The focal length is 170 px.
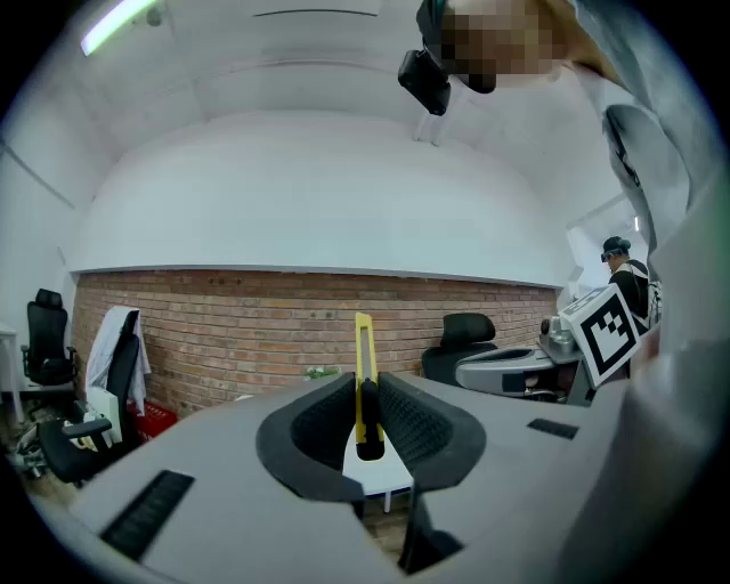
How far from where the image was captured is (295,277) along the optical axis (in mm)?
970

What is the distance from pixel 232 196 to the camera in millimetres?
862

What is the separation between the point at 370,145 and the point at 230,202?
45.58 inches

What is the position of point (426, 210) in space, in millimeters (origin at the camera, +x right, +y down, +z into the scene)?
(409, -548, 1092)

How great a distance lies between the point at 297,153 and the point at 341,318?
1.25 m

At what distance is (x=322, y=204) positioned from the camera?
3.126 ft

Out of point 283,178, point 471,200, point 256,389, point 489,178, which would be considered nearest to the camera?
point 256,389

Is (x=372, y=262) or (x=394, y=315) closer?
(x=372, y=262)

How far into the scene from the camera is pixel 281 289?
3.072 feet

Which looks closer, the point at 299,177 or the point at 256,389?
the point at 256,389

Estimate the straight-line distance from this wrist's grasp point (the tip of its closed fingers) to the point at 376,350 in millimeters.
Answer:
898

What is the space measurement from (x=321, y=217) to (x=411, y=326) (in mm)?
848

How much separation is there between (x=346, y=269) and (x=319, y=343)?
1.419 ft

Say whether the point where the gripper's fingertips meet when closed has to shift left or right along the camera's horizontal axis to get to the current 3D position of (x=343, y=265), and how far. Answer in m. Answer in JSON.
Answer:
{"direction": "left", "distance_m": 0.127}

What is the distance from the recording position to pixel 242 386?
76.0 centimetres

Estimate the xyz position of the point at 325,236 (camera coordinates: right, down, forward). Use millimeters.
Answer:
(-224, -292, 907)

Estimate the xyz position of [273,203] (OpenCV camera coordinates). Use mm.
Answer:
(-562, -519, 899)

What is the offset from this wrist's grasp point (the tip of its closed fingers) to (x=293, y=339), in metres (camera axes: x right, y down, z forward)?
(-0.408, 0.220, 0.774)

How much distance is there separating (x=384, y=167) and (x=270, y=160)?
2.789 feet

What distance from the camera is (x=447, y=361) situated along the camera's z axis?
904 mm

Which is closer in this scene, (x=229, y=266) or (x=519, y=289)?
(x=229, y=266)

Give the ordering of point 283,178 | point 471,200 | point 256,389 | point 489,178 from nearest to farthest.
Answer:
point 256,389 < point 283,178 < point 471,200 < point 489,178

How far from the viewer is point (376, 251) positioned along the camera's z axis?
945mm

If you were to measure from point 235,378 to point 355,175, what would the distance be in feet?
4.84

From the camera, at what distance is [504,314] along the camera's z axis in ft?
4.00

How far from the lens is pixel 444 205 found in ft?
3.75

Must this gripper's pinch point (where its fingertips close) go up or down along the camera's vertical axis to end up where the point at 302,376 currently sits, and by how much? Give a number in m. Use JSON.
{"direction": "down", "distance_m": 0.419}
